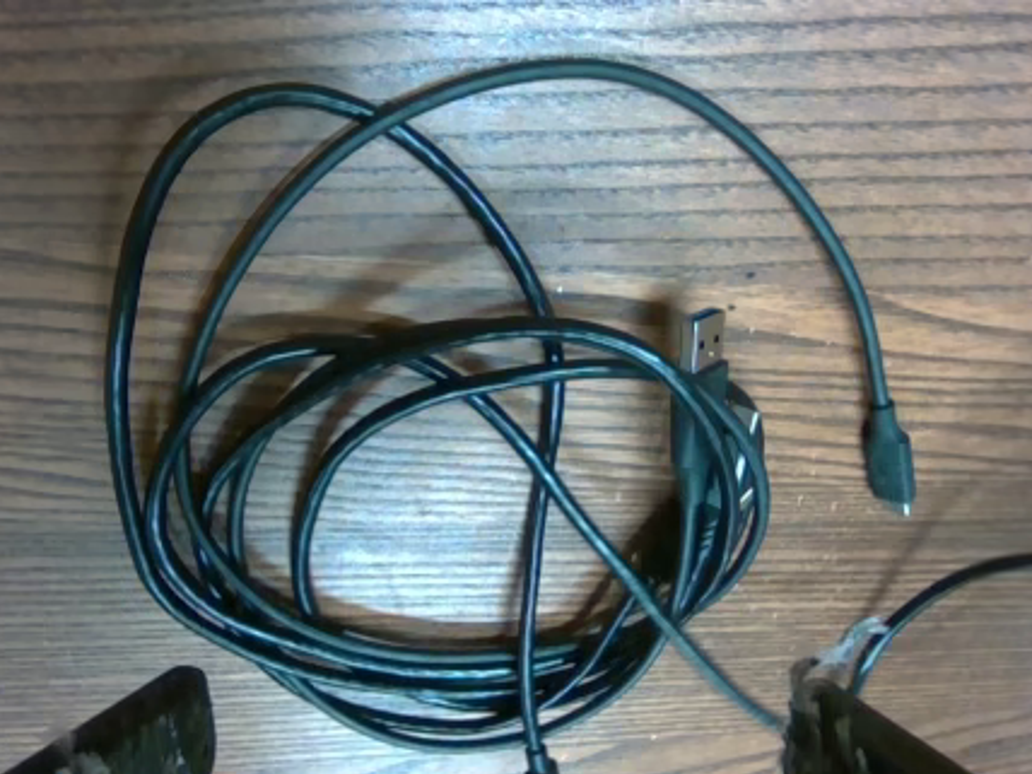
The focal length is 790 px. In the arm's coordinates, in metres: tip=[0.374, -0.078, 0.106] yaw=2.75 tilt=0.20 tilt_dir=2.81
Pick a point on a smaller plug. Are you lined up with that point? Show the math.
Smaller plug: at (888, 449)
Spot straight below the gripper: (420, 393)
Offset right in the image ≈ 0.135 m
Offset up in the image ≈ -0.029 m
Image right, in the arm's axes = (cos(yaw), sin(yaw)) = (cos(2.75), sin(2.75)) = (-0.924, 0.382)
Image up, in the arm's axes = (-sin(yaw), cos(yaw)) = (-0.382, -0.924)
Move = offset right × image right + offset up × image up = 0.135 × (-0.924, 0.382) + (-0.029) × (-0.382, -0.924) = (-0.114, 0.078) m
Goal = tip + move = (0.374, -0.078) + (-0.114, 0.078) = (0.260, 0.000) m
Length of the move = √((-0.114)² + 0.078²) = 0.138 m
Lined up (within 0.02 m)? 0.138 ≥ 0.02, so no
